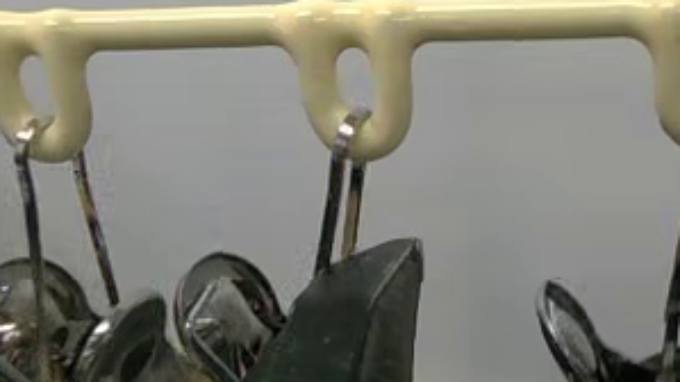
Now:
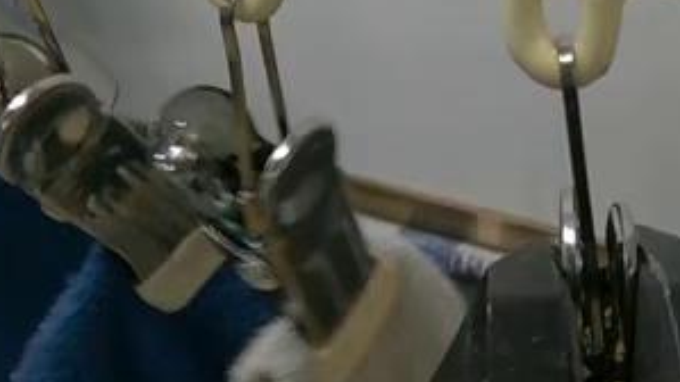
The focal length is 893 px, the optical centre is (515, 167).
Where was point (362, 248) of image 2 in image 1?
moved
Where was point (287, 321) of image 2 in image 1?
moved
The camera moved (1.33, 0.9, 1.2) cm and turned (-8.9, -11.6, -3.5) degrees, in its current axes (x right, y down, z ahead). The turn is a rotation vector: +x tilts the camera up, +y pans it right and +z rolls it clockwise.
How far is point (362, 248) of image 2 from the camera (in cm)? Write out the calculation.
In image 1: it moved, so can't triangulate
Depth by eye ~ 12.3 cm
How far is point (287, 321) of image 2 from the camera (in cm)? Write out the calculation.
In image 1: it moved, so can't triangulate
Depth by eye ~ 11.9 cm
